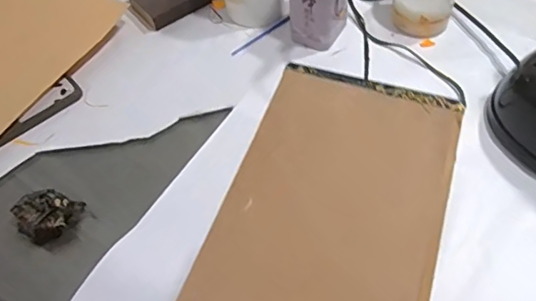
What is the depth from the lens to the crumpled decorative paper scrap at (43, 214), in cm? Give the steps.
Edge pixels: (10, 210), (85, 210)
True size across the view: about 7.8 cm
Size in the image = 85 - 10 = 75 px
Focal length: about 500 px
Distance = focal length * true size / size in the image = 500 * 7.8 / 75 = 52.0 cm
